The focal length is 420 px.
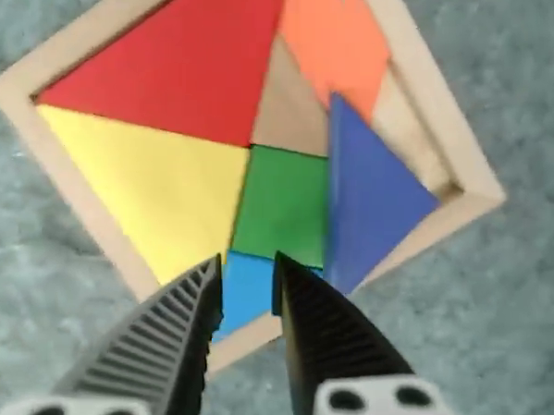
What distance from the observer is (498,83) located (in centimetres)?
11.6

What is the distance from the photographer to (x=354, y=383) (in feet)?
0.24

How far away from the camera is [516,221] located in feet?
0.42

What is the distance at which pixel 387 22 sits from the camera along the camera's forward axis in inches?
4.37

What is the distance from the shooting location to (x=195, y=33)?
111mm

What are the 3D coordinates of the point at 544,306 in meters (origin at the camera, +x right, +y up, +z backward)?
(0.086, -0.032, -0.140)

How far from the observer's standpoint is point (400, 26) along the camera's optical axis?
0.11m

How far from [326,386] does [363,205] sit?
64mm

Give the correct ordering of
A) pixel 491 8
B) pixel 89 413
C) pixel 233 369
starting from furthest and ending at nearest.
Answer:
pixel 233 369
pixel 491 8
pixel 89 413

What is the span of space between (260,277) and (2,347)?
0.313 feet

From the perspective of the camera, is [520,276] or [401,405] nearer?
[401,405]

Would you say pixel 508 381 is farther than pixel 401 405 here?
Yes

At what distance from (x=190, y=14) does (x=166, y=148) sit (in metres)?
0.04

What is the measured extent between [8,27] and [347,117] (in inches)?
3.92

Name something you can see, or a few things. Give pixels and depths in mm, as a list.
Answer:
- dark blue triangle [368, 201]: 126 mm
- square wooden tray [483, 199]: 127 mm

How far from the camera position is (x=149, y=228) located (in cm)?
12.8

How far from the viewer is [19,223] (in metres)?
0.13

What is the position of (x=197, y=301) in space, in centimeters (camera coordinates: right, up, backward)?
(-1.9, -2.3, -10.0)
